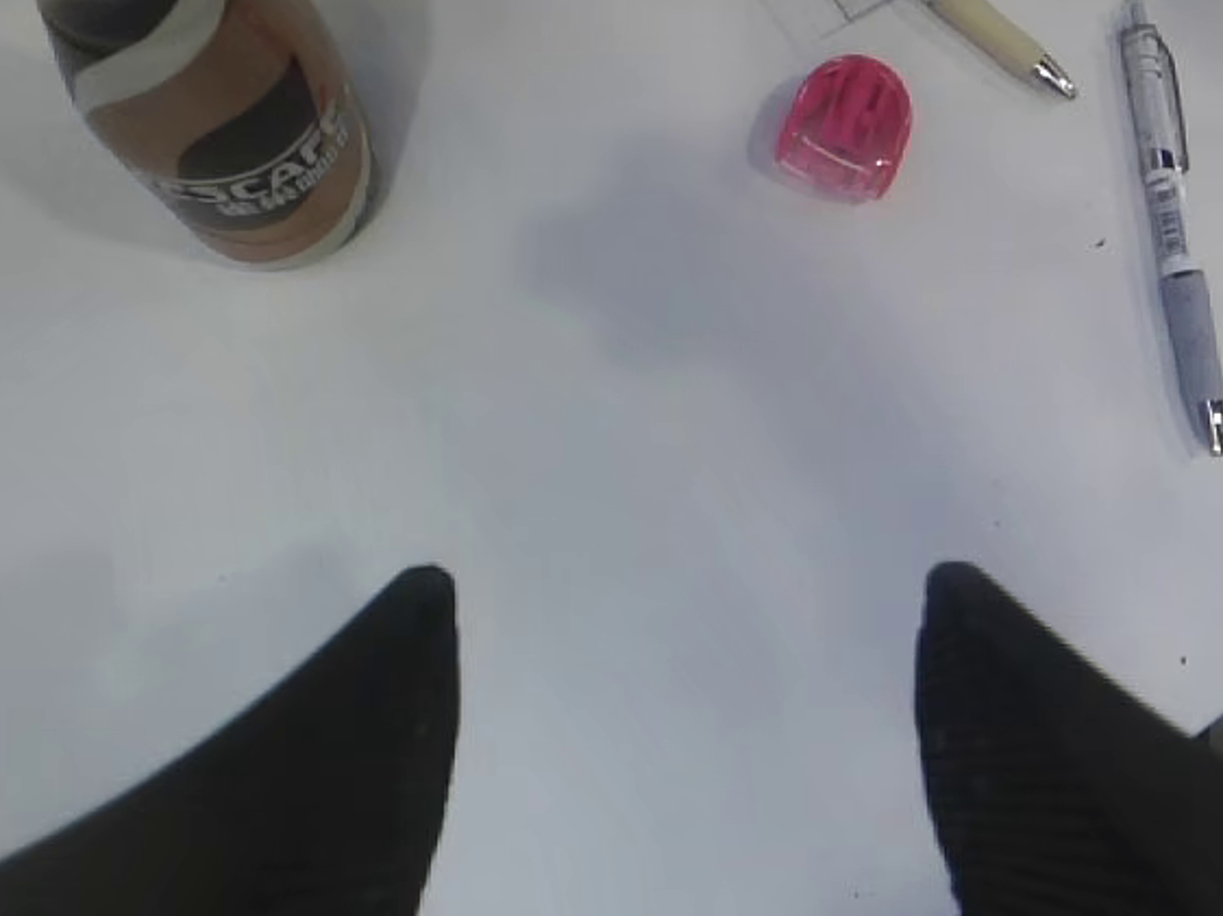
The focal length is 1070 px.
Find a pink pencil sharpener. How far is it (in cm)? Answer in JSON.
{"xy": [845, 138], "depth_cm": 32.1}
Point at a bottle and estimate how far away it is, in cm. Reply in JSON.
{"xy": [201, 66], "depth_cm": 21.9}
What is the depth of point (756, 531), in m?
0.307
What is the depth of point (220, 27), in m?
0.215
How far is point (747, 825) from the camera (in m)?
0.289
